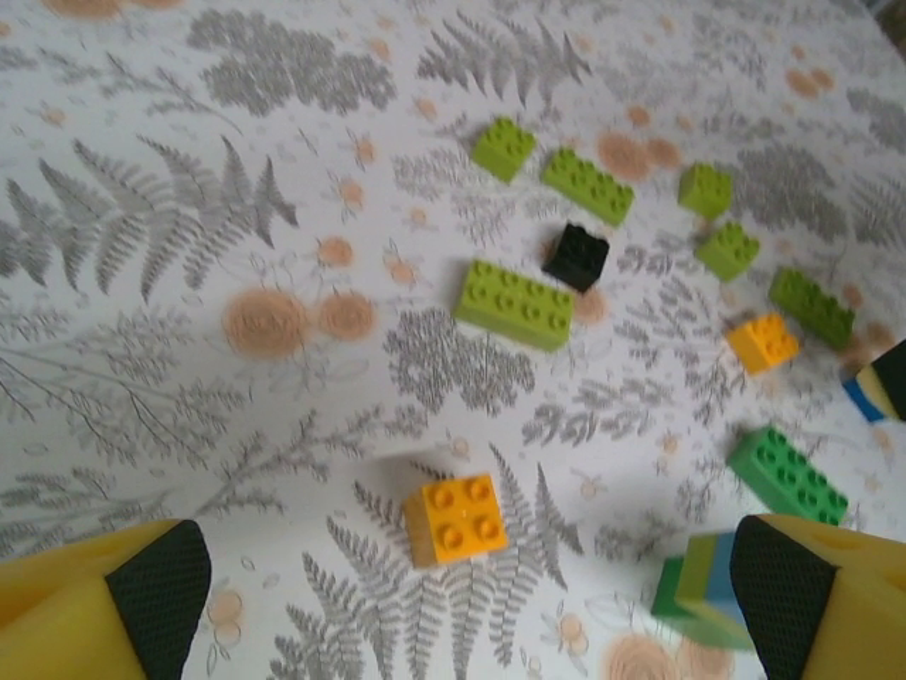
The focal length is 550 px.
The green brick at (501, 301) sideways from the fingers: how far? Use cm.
2.1 centimetres right.

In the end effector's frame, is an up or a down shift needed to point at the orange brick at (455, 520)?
Down.

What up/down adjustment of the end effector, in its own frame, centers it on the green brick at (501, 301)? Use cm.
4.0 centimetres down.

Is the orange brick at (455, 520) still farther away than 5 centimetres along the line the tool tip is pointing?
Yes.

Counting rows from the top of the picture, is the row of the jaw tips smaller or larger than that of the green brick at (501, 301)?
Larger.

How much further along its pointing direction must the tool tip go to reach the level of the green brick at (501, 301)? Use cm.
21.0 centimetres.

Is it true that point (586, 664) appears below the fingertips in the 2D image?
Yes.

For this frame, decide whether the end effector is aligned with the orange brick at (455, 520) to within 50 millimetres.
No.

